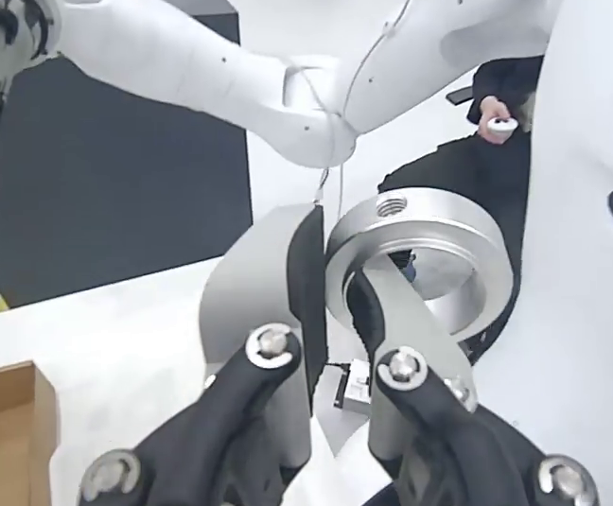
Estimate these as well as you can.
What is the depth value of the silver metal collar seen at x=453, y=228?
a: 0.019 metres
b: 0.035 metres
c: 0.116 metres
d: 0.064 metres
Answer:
c
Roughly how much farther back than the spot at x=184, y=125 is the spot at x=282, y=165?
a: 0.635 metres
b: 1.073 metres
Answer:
b
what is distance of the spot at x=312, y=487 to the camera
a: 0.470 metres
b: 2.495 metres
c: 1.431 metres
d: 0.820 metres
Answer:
a
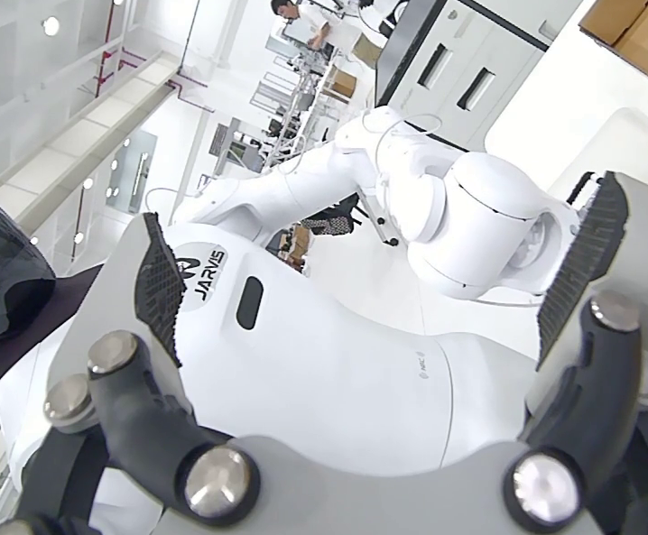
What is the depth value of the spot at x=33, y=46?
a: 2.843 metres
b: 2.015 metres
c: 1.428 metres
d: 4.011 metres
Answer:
d
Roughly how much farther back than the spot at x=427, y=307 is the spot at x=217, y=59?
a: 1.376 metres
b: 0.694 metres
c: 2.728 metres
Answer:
c
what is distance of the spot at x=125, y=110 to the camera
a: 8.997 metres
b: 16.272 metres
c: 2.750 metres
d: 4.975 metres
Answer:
d
